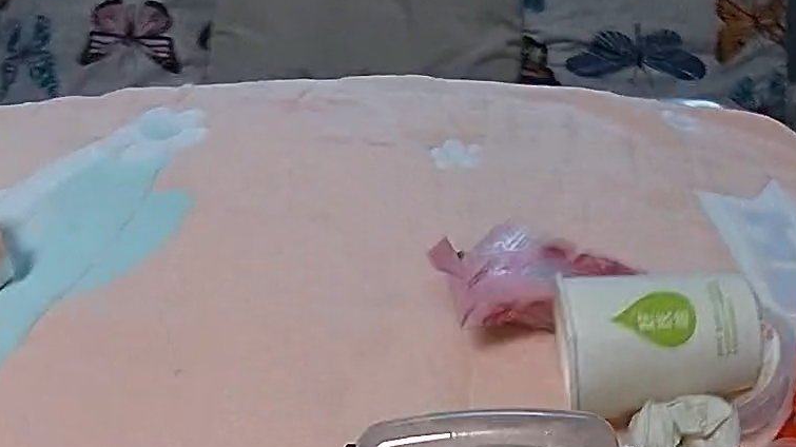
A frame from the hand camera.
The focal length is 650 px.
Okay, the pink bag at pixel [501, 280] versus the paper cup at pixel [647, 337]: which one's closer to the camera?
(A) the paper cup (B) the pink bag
(A) the paper cup

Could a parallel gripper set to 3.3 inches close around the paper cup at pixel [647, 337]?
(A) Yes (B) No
(A) Yes

